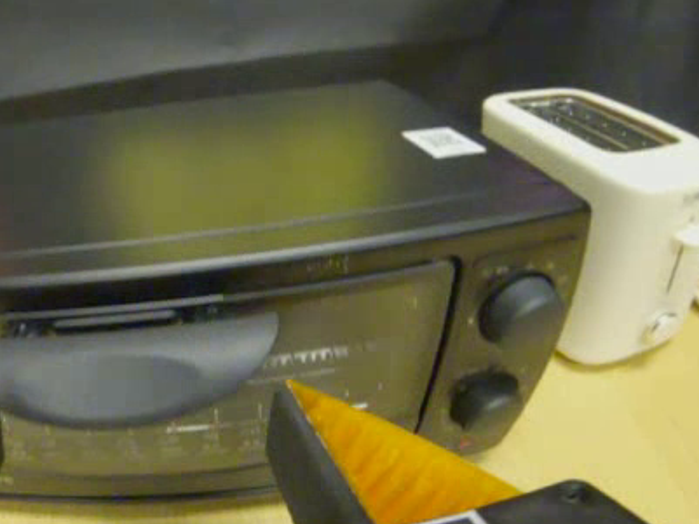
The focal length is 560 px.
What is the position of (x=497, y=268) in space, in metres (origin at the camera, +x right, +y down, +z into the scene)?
(0.057, 0.005, 0.207)

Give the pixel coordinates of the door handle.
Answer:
(117, 371)

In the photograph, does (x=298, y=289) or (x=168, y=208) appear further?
(x=168, y=208)

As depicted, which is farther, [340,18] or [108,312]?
[340,18]

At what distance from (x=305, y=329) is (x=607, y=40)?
76.0 cm

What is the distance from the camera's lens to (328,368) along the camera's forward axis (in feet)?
0.708

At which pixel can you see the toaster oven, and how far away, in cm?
(194, 277), 17.6 cm

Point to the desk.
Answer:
[684,451]

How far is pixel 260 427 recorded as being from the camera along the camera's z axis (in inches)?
8.94

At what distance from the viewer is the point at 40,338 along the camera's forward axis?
16.4 centimetres

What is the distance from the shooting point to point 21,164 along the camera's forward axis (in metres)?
0.259

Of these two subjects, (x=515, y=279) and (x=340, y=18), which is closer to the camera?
(x=515, y=279)

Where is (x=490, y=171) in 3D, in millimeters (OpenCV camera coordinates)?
(65, -42, 243)

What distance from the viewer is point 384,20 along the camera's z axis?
57.6 centimetres

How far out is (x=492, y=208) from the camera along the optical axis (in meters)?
0.211

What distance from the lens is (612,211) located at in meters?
0.320

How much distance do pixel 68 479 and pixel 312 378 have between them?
0.430 feet

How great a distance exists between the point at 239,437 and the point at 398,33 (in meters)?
0.531

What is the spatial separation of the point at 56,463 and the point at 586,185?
34.0 centimetres

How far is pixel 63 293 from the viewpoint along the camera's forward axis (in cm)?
16.6
